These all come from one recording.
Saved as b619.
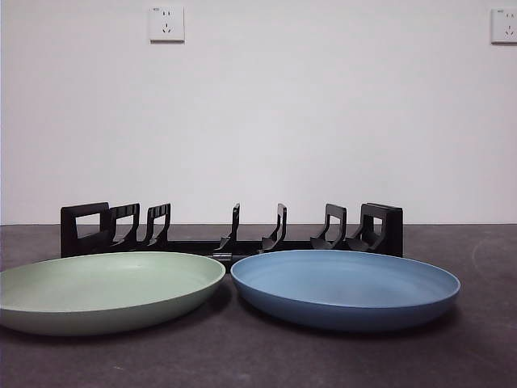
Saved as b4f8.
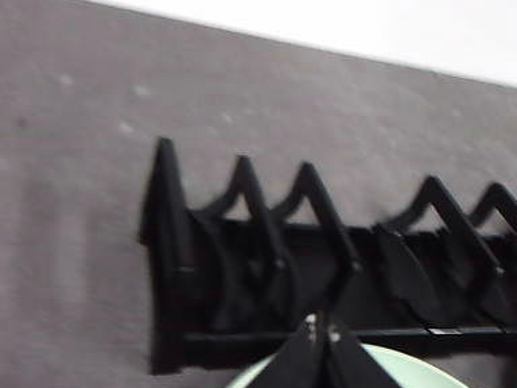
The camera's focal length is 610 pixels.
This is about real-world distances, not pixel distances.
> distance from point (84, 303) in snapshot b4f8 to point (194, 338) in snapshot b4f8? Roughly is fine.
about 7 centimeters
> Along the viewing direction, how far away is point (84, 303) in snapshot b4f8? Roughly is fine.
about 36 centimeters
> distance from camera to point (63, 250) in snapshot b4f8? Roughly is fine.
about 40 centimeters
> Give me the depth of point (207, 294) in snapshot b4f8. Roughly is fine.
about 37 centimeters
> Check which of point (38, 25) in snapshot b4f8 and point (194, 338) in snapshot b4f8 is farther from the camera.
point (38, 25) in snapshot b4f8
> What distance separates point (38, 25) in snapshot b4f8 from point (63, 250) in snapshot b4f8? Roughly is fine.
about 32 centimeters
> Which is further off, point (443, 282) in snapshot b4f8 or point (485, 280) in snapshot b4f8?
point (443, 282) in snapshot b4f8
